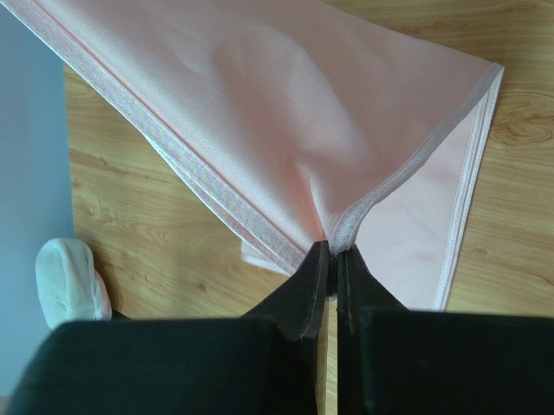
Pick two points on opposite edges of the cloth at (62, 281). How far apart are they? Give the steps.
True size ≈ 10.7 cm
Edges: (37, 286), (99, 276)
Size in pixels = √((99 - 37)² + (286 - 276)²) = 63 px
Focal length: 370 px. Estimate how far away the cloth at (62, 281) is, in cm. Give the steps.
Distance = focal length × true size / size in pixels = 370 × 10.7 / 63 = 62.8 cm
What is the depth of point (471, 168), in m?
0.310
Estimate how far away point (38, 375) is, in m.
0.031
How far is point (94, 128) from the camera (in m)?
0.594
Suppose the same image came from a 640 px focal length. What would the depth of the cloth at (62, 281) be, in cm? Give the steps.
Distance = focal length × true size / size in pixels = 640 × 10.7 / 63 = 108.7 cm
